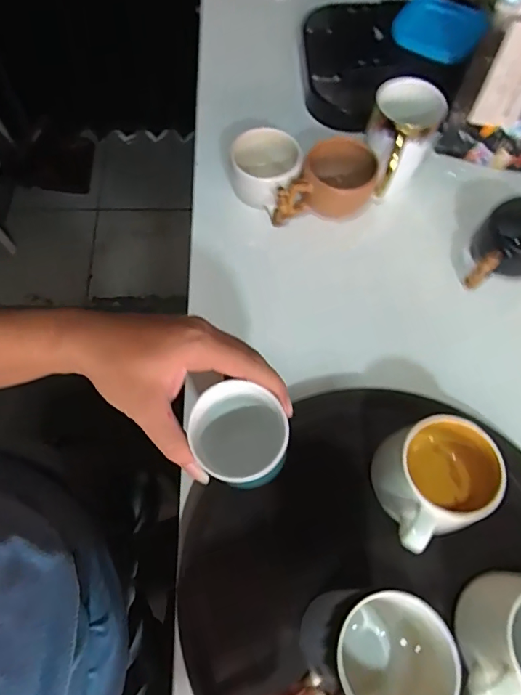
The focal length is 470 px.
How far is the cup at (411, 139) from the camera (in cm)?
53.0
